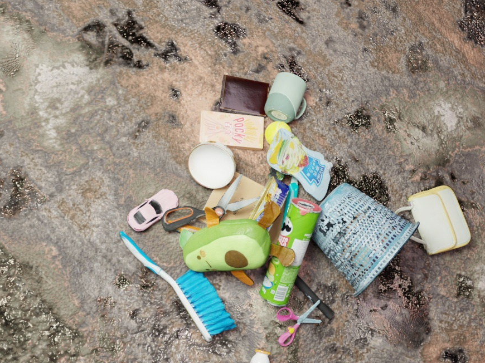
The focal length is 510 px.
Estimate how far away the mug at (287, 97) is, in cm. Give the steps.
Opposite edges: (285, 72), (286, 123)
Physical size ~ 13.0 cm
Size in the image = sqrt((286 - 285)**2 + (123 - 72)**2) = 51 px
Distance = focal length * physical size / size in the image = 510 * 13.0 / 51 = 130.0 cm
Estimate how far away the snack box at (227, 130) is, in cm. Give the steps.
Opposite edges: (200, 126), (263, 134)
Physical size ~ 15.7 cm
Size in the image = sqrt((263 - 200)**2 + (134 - 126)**2) = 64 px
Distance = focal length * physical size / size in the image = 510 * 15.7 / 64 = 125.1 cm
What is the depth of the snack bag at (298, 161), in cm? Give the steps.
Opposite edges: (265, 135), (328, 186)
Physical size ~ 19.6 cm
Size in the image = sqrt((328 - 265)**2 + (186 - 135)**2) = 81 px
Distance = focal length * physical size / size in the image = 510 * 19.6 / 81 = 123.4 cm
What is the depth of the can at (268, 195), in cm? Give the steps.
Opposite edges: (279, 180), (258, 221)
Physical size ~ 10.9 cm
Size in the image = sqrt((279 - 258)**2 + (221 - 180)**2) = 46 px
Distance = focal length * physical size / size in the image = 510 * 10.9 / 46 = 120.8 cm
